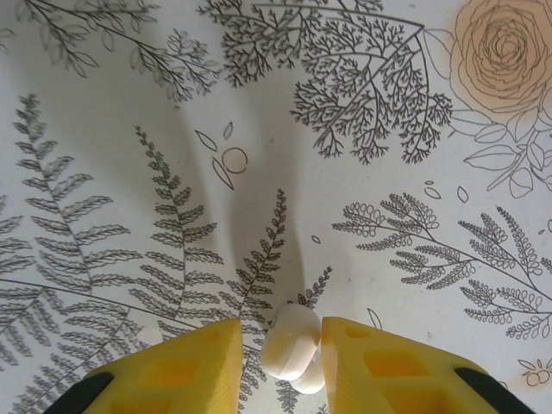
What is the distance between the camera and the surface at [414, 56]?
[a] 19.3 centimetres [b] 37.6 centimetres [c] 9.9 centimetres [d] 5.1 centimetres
c
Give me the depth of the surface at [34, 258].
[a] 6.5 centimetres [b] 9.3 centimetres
b
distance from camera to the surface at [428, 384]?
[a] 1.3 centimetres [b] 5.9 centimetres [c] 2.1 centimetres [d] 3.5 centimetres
b
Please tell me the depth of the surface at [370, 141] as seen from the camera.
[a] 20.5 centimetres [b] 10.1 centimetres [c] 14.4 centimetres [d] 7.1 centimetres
b
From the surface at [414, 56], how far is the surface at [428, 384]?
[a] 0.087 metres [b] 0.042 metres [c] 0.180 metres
a
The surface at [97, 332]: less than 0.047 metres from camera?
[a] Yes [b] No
b
